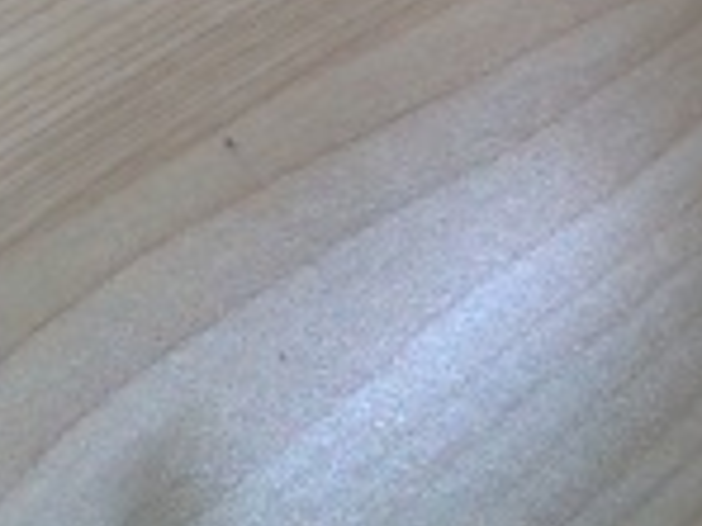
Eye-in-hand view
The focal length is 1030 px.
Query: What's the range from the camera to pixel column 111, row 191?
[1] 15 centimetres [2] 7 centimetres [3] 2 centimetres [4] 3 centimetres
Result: [1]
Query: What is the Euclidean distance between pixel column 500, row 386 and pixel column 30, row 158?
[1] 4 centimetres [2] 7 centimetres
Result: [2]
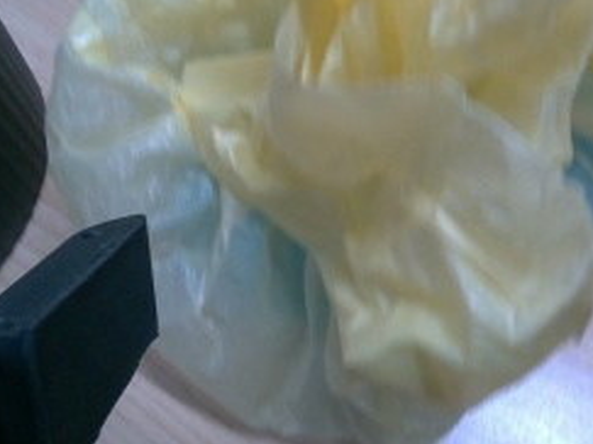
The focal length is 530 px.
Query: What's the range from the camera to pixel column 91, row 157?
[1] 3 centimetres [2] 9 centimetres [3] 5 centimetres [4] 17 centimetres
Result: [4]
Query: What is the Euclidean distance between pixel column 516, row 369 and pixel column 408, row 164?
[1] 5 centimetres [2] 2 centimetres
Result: [1]
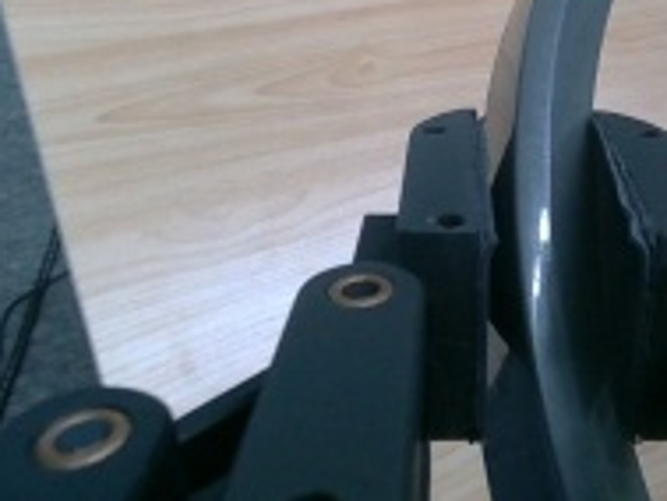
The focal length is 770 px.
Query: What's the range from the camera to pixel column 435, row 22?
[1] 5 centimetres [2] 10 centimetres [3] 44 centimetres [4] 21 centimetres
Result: [3]
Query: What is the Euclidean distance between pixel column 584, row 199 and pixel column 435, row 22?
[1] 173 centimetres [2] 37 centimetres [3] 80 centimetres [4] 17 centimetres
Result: [2]
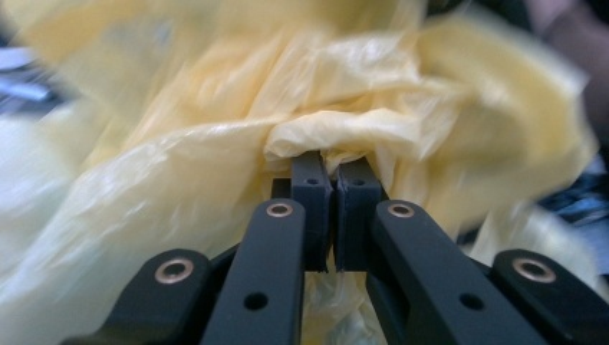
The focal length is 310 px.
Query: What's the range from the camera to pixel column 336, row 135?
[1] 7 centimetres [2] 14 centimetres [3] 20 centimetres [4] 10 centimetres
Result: [4]
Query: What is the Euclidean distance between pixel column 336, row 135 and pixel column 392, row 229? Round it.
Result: 4 centimetres
